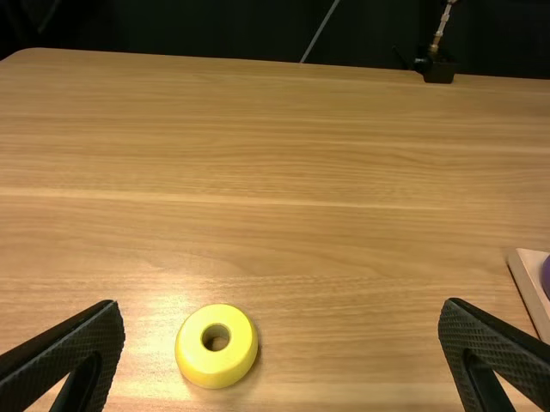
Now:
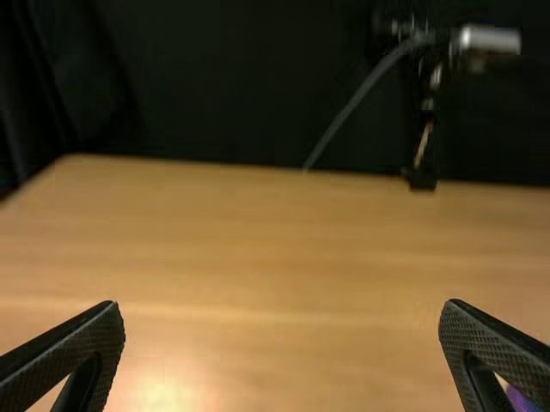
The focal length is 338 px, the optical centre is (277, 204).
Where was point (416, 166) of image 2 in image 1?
[433, 50]
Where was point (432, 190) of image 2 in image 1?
[449, 80]
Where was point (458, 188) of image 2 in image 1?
[480, 78]
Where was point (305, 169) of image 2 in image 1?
[303, 62]
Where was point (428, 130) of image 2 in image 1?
[450, 4]
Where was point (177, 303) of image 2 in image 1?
[153, 190]
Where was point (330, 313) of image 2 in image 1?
[332, 198]
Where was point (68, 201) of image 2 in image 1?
[26, 93]
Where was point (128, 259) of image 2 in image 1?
[96, 148]
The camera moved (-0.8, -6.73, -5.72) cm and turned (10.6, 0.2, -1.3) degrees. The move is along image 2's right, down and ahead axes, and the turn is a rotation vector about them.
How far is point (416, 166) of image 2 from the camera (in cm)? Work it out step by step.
In image 1: (433, 50)
Lens distortion: small
Without the rotation = (433, 50) rotated by (-10.6, -0.2, 1.3) degrees = (425, 124)
Parallax in y = 124 - 166 = -42 px
Pixels from centre = 124 - 204 = -80 px
Depth = (focal length * move down - pixels from centre * move ahead) / parallax = (338 * (-6.73) - (-80) * (-5.72)) / (-42) = (-2274.74 - 457.6) / (-42) = -2732.34 / (-42) = 65.1 cm
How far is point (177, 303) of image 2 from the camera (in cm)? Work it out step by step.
In image 1: (153, 190)
Lens distortion: small
Without the rotation = (153, 190) rotated by (-10.6, -0.2, 1.3) degrees = (150, 250)
Parallax in y = 250 - 303 = -53 px
Pixels from centre = 250 - 204 = 46 px
Depth = (focal length * move down - pixels from centre * move ahead) / parallax = (338 * (-6.73) - 46 * (-5.72)) / (-53) = (-2274.74 - (-263.12)) / (-53) = -2011.62 / (-53) = 38.0 cm
